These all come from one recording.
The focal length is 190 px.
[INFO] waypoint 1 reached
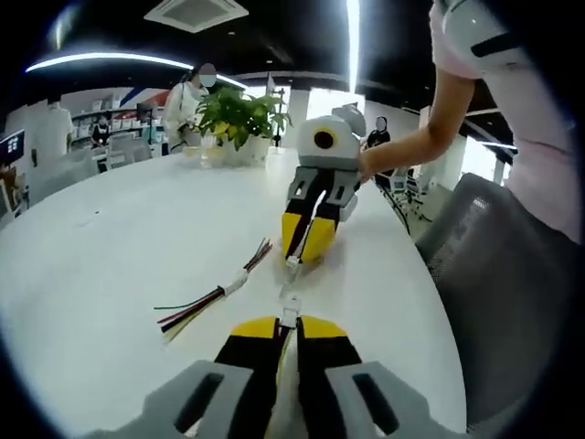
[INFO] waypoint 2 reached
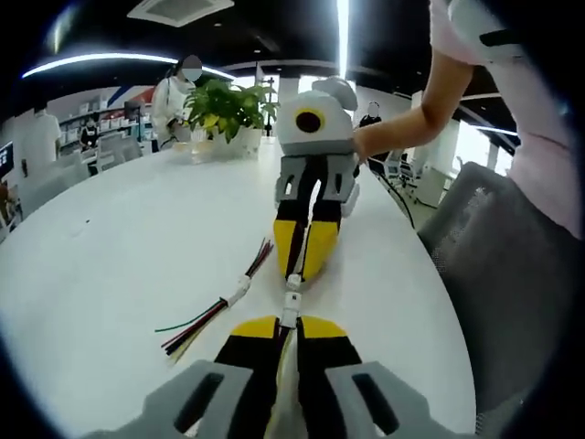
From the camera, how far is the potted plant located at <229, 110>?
542 millimetres.
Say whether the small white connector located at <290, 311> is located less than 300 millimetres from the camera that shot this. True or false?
True.
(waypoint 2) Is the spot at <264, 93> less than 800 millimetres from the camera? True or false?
True.
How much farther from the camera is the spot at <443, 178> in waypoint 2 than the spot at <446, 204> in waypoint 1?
2529 millimetres.
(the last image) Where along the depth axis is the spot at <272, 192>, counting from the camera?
386 millimetres.
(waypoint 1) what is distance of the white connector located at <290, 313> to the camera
124 millimetres.
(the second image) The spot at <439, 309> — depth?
149 millimetres.
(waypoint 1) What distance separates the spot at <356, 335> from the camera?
136 millimetres.
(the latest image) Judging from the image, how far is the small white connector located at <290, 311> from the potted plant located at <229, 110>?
652 millimetres.
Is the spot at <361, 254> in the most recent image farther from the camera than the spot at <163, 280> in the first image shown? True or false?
True.
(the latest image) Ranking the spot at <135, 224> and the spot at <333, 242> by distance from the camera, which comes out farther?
The spot at <135, 224>.
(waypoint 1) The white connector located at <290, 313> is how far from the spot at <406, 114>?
5959 millimetres.
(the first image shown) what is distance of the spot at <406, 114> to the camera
3996 millimetres.
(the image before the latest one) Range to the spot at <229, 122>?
577 millimetres.
